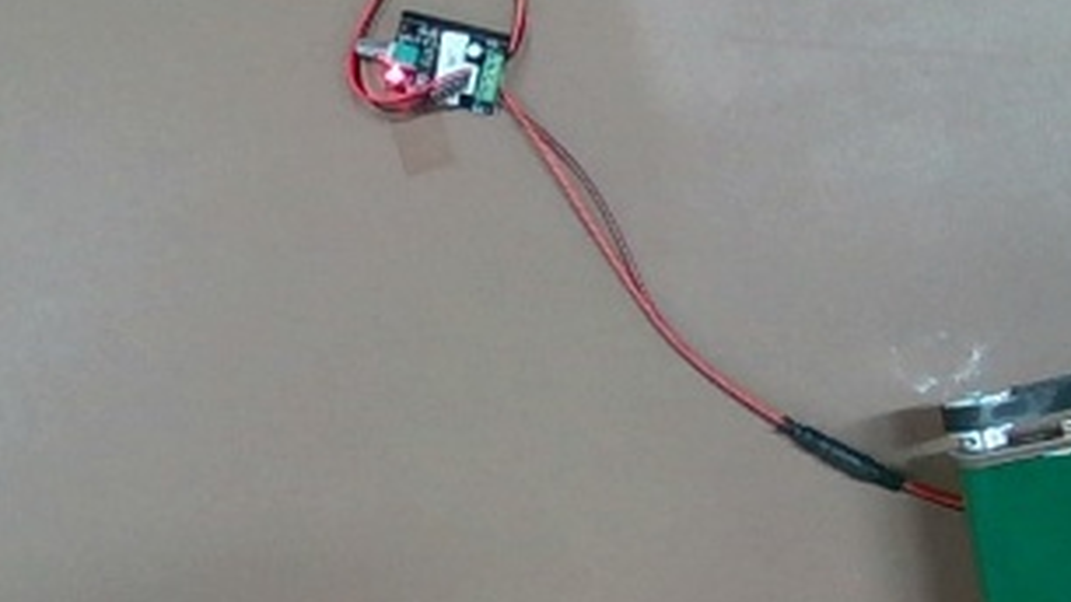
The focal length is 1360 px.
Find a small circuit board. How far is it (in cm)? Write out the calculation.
Pixel: (463, 57)
Endpoints: (390, 50), (502, 78)
Size in pixels = √((502 − 390)² + (78 − 50)²) = 115 px
Actual size ≈ 5.0 cm
Depth = focal length × actual size / size in pixels = 1360 × 5.0 / 115 = 59.1 cm
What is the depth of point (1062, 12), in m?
0.57
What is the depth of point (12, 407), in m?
0.62
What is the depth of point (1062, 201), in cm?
58.3
